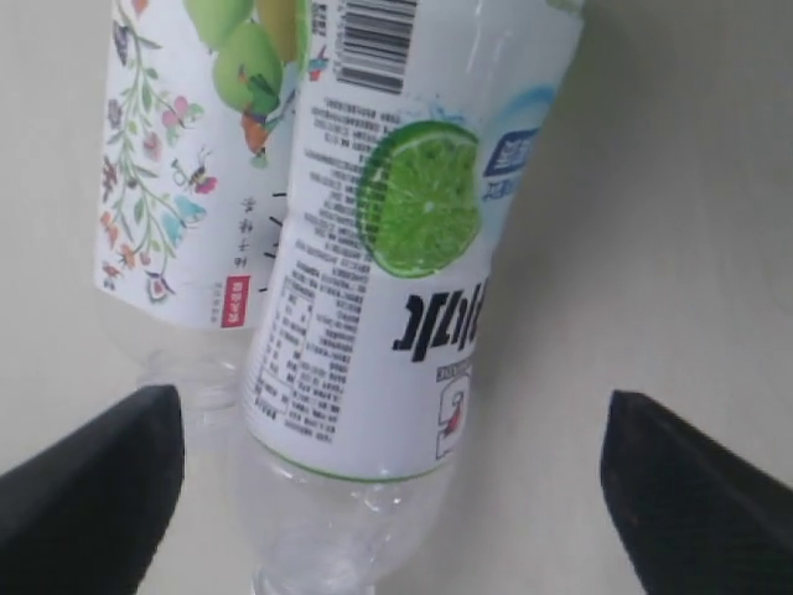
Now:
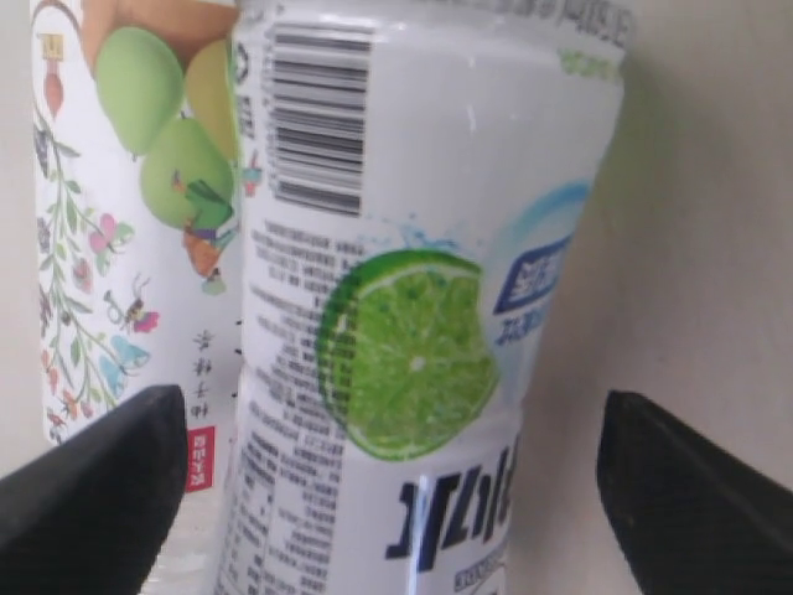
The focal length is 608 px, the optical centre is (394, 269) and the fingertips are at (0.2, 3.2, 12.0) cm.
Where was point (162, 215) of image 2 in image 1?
[228, 99]
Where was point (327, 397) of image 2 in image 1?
[362, 229]
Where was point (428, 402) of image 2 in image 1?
[432, 236]
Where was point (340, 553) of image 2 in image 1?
[360, 344]
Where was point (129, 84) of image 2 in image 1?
out of view
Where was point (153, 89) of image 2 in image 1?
out of view
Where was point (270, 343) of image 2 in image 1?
[319, 192]
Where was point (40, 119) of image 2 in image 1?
[122, 17]
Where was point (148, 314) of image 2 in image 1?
[208, 178]
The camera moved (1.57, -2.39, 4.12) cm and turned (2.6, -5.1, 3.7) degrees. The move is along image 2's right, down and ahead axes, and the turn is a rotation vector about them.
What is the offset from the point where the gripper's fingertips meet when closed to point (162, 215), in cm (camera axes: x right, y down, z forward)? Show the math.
In image 1: (228, 99)
Lens distortion: small
Corrected for the turn = (228, 99) rotated by (-2.6, 5.1, -3.7) degrees = (277, 140)
Shift in x = 277 − 162 = 115 px
Pixels from centre = 277 − 394 = -117 px
Depth = (focal length × move right − pixels from centre × move ahead) / shift = (608 × 1.57 − (-117) × 4.12) / 115 = (954.56 − (-482.04)) / 115 = 1436.6 / 115 = 12.5 cm
Right of the camera = (x − centre x) × depth / focal length = (162 − 394) × 12.5 / 608 = -4.8 cm
Down from the camera = (y − centre y) × depth / focal length = (215 − 269) × 12.5 / 608 = -1.1 cm
From the fingertips = (right, down, depth) − fingertips = (-4.8, -1.1, 12.5) − (0.2, 3.2, 12.0) = (-5.0, -4.3, 0.5) cm
Is that point where the fingertips would close? no
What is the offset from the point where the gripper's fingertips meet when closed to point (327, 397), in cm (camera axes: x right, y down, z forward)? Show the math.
In image 1: (362, 229)
Lens distortion: small
Corrected for the turn = (362, 229) rotated by (-2.6, 5.1, -3.7) degrees = (415, 257)
Shift in y = 257 − 397 = -140 px
Pixels from centre = 257 − 269 = -12 px
Depth = (focal length × move down − pixels from centre × move ahead) / shift = (608 × (-2.39) − (-12) × 4.12) / (-140) = (-1453.12 − (-49.44)) / (-140) = -1403.68 / (-140) = 10.0 cm
Right of the camera = (x − centre x) × depth / focal length = (327 − 394) × 10.0 / 608 = -1.1 cm
Down from the camera = (y − centre y) × depth / focal length = (397 − 269) × 10.0 / 608 = 2.1 cm
From the fingertips = (right, down, depth) − fingertips = (-1.1, 2.1, 10.0) − (0.2, 3.2, 12.0) = (-1.3, -1.1, -2.0) cm
Is that point where the fingertips would close? maybe
